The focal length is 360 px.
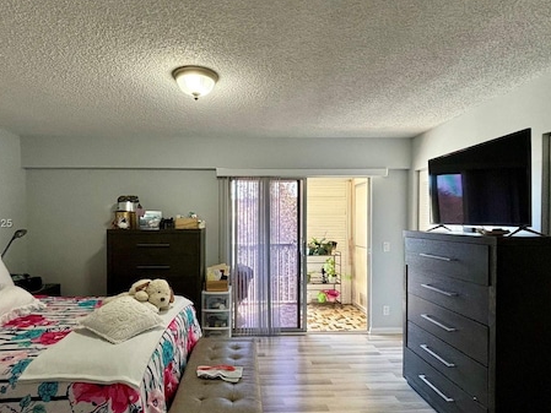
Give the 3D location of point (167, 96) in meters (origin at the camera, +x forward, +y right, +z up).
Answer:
(2.76, -0.85, 0.85)

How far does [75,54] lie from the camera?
202 centimetres

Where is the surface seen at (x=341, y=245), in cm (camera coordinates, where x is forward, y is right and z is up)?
(613, 110, -68)

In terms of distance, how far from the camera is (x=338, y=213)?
20.1 ft

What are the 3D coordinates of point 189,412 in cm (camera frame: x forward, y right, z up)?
(166, -42, -101)

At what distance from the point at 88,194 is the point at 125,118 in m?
1.26

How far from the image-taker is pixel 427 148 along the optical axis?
4.04 m

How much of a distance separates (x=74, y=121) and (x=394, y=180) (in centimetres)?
359

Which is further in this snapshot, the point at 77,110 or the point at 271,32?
the point at 77,110

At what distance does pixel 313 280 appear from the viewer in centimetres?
593

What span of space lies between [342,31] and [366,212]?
117 inches

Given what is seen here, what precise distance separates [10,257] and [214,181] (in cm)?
237

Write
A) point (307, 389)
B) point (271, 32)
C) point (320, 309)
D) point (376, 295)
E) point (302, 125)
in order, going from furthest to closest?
point (320, 309)
point (376, 295)
point (302, 125)
point (307, 389)
point (271, 32)

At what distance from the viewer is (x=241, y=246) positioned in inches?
165

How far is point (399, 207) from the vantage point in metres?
4.45

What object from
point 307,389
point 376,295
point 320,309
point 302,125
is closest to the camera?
point 307,389

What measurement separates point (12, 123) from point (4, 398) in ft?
9.79

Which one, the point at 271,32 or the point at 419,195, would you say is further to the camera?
the point at 419,195

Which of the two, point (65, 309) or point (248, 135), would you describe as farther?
point (248, 135)

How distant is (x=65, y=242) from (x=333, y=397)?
3332 millimetres

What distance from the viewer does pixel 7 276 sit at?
2606 mm

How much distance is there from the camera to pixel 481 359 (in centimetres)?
217

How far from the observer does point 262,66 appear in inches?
89.5
